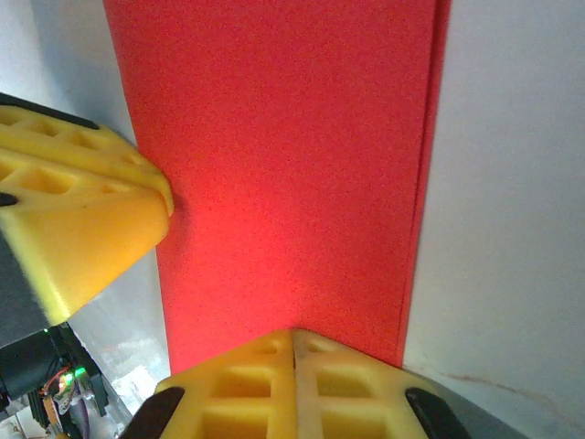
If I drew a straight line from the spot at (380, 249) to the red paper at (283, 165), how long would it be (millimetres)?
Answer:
I'd say 26 millimetres.
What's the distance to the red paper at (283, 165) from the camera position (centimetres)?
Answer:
Looks like 7.5 centimetres.
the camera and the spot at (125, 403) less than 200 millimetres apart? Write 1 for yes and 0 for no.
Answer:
0
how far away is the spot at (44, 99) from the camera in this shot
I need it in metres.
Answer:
I'd estimate 0.181 metres.
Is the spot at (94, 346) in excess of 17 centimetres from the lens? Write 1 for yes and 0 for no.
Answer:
1
